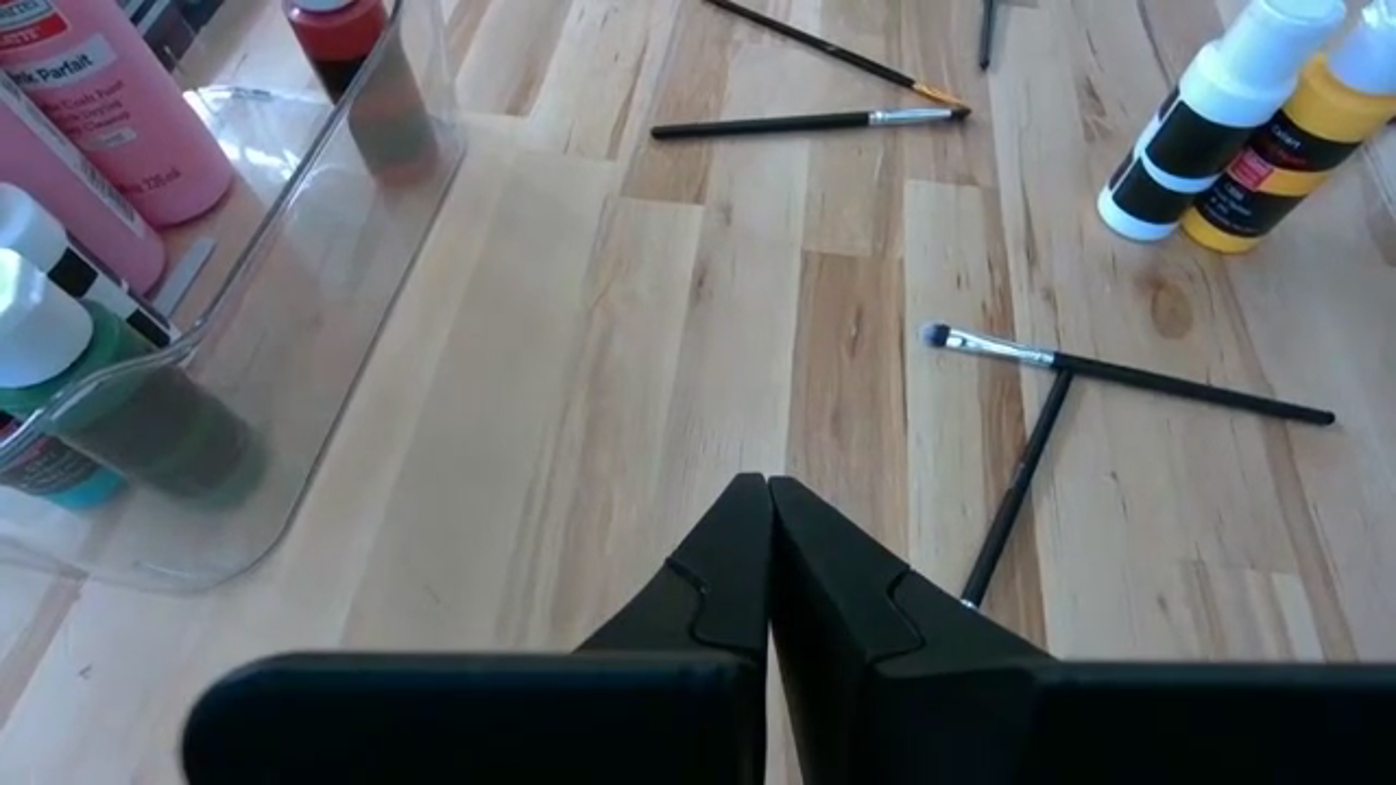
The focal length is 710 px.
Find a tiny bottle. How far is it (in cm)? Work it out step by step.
Pixel: (1237, 79)
Opposite edges: (1183, 77), (1249, 135)
Size in pixels = sqrt((1249 - 1183)^2 + (135 - 77)^2) = 88 px
True size: about 3.2 cm
Distance = focal length * true size / size in pixels = 710 * 3.2 / 88 = 25.8 cm
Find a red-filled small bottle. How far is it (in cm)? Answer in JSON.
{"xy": [337, 35], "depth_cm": 25.1}
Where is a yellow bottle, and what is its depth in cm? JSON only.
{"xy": [1340, 107], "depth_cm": 24.5}
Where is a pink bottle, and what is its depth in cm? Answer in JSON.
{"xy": [79, 62], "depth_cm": 23.8}
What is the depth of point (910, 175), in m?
0.325
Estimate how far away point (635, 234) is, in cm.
30.4
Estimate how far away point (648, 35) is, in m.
0.372
